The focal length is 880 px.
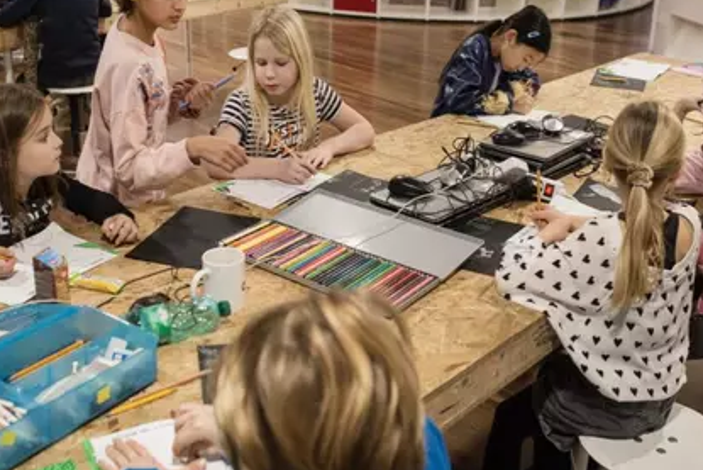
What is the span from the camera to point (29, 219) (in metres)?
2.10

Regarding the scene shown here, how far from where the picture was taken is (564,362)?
203 centimetres

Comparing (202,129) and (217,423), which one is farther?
(202,129)

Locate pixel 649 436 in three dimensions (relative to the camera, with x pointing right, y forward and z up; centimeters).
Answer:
(66, 193, -44)

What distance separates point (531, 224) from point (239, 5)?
3.69m

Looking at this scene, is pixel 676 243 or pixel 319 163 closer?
pixel 676 243

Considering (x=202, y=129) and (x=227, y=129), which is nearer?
(x=227, y=129)

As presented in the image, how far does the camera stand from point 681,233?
1.83 metres

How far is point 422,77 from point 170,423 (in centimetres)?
582

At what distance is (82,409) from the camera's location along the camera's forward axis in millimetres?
1427

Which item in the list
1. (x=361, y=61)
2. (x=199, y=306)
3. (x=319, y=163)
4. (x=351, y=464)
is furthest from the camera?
(x=361, y=61)

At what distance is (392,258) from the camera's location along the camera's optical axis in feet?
6.61

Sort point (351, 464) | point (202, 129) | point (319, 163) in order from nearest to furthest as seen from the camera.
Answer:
1. point (351, 464)
2. point (319, 163)
3. point (202, 129)

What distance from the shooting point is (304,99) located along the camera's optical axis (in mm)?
2700

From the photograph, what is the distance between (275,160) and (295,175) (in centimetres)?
9

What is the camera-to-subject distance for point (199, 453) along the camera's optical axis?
1.32 m

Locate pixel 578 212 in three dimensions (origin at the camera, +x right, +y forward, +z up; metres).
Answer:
(0.61, 2.35, 0.06)

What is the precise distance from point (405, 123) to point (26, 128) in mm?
3873

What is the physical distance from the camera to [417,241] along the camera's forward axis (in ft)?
6.92

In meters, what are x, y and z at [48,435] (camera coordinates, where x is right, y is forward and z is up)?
(-0.48, 1.39, -0.31)

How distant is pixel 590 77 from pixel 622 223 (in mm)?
2183

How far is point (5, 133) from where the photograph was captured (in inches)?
77.8

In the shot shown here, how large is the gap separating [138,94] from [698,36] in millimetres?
4433
